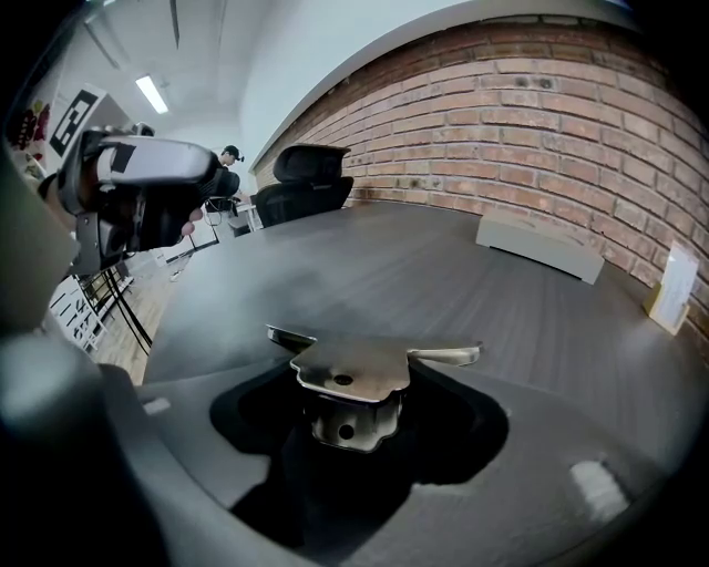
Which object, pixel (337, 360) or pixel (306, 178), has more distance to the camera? Pixel (306, 178) is the farther one.
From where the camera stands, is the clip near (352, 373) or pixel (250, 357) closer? The clip near (352, 373) is nearer.
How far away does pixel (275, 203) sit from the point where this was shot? Close to 57.8 centimetres.
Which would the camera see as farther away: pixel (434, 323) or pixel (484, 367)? Pixel (434, 323) is farther.
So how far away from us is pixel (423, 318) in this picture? The depth is 14.4 centimetres.
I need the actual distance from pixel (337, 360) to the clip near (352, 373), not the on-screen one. They're about 1.5 centimetres apart.
